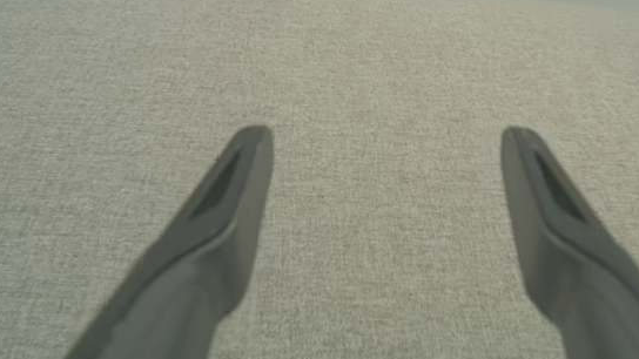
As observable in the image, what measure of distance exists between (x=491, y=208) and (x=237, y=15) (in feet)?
0.659

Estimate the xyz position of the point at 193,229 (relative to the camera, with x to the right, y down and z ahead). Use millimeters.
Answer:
(-18, 7, 87)

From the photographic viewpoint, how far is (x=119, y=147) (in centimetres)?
25.0

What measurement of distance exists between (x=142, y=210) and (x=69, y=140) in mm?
54

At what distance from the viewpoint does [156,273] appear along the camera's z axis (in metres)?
0.081

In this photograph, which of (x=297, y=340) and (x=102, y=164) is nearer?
(x=297, y=340)

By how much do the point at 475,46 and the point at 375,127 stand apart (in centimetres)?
11.4

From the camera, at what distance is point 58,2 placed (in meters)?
0.341

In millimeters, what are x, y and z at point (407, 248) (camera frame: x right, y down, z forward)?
(34, 26, 221)

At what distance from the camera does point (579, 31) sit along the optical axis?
37.8 centimetres

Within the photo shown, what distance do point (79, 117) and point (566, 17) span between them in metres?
0.332

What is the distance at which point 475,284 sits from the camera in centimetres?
21.1

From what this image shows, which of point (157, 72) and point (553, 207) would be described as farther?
point (157, 72)

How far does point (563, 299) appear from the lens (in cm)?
8.3

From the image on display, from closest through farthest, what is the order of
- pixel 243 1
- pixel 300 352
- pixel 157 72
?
pixel 300 352 < pixel 157 72 < pixel 243 1

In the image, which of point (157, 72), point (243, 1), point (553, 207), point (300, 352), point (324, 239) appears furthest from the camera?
point (243, 1)

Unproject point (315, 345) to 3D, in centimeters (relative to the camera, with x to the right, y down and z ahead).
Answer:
(-0.1, 5.3, 19.2)

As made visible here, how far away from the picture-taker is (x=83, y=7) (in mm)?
340

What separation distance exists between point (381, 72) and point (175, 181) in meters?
0.130

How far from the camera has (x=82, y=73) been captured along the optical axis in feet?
0.943

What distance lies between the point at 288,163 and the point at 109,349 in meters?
0.181

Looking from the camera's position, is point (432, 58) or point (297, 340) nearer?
point (297, 340)

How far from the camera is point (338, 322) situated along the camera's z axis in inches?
7.81
